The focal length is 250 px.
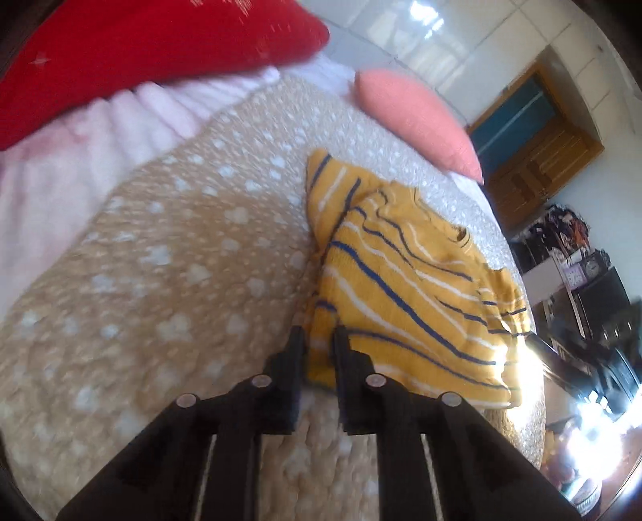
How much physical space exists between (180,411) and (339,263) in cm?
12.4

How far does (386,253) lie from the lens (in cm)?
18.6

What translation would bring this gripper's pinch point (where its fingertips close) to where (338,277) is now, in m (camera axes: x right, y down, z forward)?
(0.011, -0.028, 0.020)

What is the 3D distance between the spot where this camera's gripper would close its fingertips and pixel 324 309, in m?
0.013

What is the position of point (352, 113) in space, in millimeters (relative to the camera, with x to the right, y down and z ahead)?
(64, -311, 423)

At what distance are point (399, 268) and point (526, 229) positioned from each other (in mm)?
2696

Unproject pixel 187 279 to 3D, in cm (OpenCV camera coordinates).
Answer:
(-7.6, 0.7, 12.5)

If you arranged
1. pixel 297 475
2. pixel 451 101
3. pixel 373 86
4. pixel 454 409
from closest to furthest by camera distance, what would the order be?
pixel 454 409, pixel 297 475, pixel 373 86, pixel 451 101

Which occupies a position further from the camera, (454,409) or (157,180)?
(157,180)

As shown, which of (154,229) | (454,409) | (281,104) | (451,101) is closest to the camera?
(454,409)

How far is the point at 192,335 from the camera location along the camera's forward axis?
11.1 cm

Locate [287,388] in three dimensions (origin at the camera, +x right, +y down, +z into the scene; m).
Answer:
(-0.011, 0.042, 0.075)

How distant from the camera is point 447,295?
21.4cm

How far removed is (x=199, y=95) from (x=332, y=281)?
27.9 cm

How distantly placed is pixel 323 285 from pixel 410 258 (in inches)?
4.24

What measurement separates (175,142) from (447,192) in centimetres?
52.7

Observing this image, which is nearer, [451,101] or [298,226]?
[298,226]

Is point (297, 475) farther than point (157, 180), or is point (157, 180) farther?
point (157, 180)

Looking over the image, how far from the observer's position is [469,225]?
47.4cm

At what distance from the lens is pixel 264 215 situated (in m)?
0.185

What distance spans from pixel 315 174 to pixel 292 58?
466 mm

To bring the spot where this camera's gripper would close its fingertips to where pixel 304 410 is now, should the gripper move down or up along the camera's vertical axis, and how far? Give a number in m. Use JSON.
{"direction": "down", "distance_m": 0.047}

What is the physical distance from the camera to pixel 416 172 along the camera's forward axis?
43.4cm

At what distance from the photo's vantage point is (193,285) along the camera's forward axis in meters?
0.125

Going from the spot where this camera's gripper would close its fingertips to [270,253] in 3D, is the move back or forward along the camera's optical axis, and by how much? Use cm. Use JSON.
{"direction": "forward", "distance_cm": 4.0}

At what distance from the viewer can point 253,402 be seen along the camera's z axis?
0.218 feet

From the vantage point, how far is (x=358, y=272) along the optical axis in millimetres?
160
